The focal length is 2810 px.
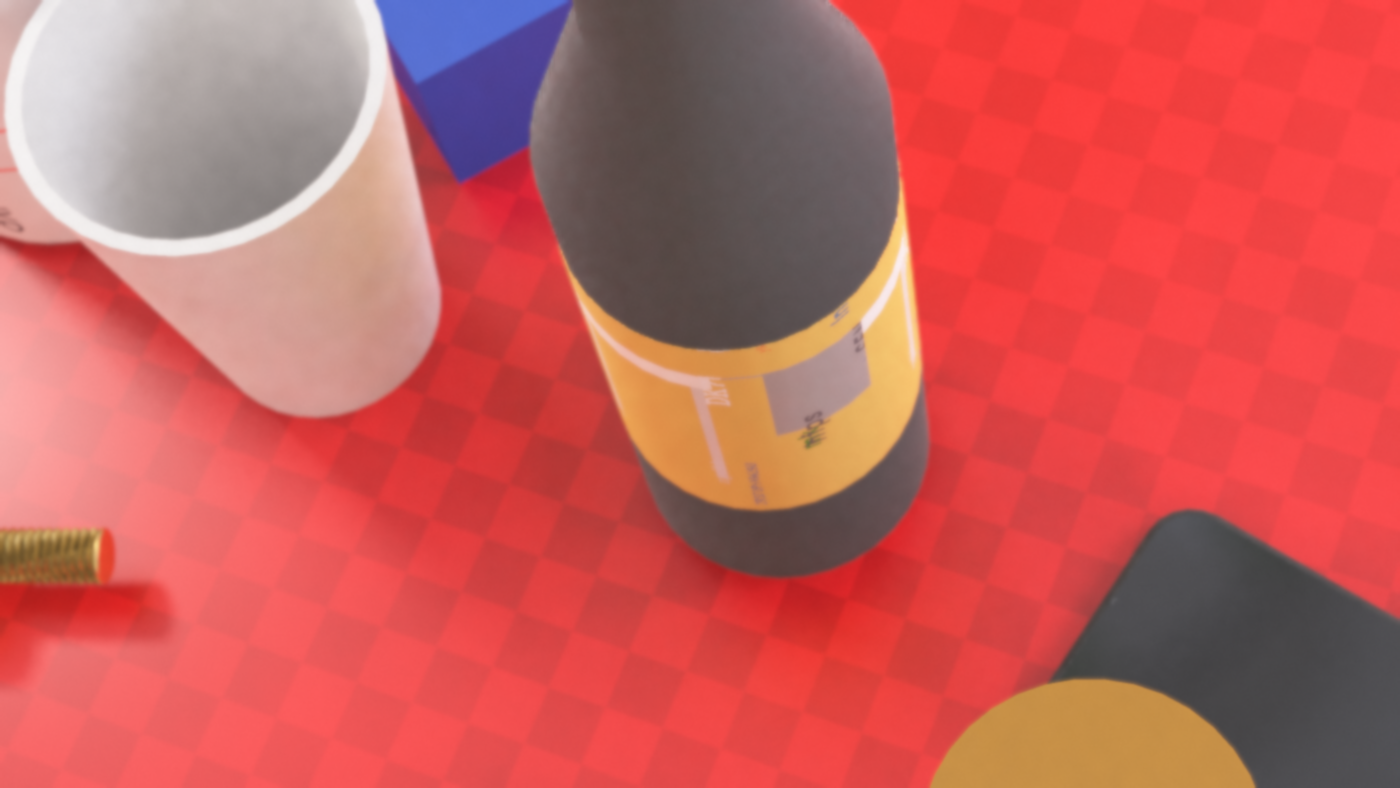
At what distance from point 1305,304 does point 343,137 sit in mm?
204

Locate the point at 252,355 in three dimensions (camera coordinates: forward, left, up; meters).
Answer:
(0.561, 0.089, 0.008)

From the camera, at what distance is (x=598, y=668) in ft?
1.87

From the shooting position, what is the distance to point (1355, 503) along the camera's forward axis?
22.29 inches

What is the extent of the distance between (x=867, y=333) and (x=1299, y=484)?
0.13 meters

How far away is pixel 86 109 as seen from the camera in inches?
21.50

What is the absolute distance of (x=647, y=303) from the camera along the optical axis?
1.499 feet

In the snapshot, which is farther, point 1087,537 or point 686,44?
point 1087,537

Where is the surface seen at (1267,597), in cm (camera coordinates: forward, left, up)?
(55.2, -11.2, -4.0)

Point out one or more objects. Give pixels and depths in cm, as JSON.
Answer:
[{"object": "cup", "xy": [227, 158], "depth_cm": 59.1}]

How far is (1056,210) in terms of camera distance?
0.60 m

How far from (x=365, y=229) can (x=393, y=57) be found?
8.0 cm

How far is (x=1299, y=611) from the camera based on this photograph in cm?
55.0

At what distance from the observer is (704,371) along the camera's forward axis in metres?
0.48

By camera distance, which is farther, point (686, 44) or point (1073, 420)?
point (1073, 420)

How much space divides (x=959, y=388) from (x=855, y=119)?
0.15 m

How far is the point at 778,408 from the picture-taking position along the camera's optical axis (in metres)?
0.49

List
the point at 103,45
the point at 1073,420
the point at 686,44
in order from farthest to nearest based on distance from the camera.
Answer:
the point at 1073,420 → the point at 103,45 → the point at 686,44
